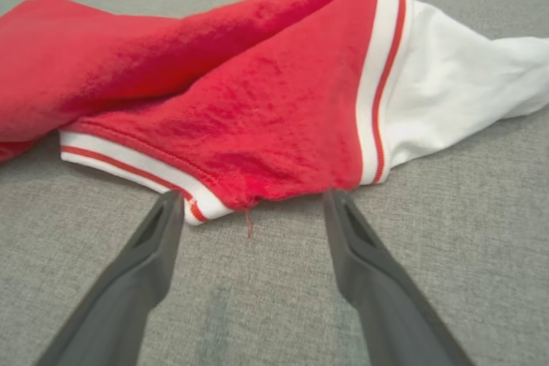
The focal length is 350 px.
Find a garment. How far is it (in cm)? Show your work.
Location: (267, 98)
Edge pixels: (221, 7), (243, 209)
Size in pixels = sqrt((243 - 221)^2 + (209 - 7)^2) = 203 px
Physical size ≈ 8.9 cm
Depth = focal length * physical size / size in pixels = 350 * 8.9 / 203 = 15.3 cm
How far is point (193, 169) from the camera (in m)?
0.15
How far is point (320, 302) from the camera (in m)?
0.13
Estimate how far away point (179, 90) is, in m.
0.17
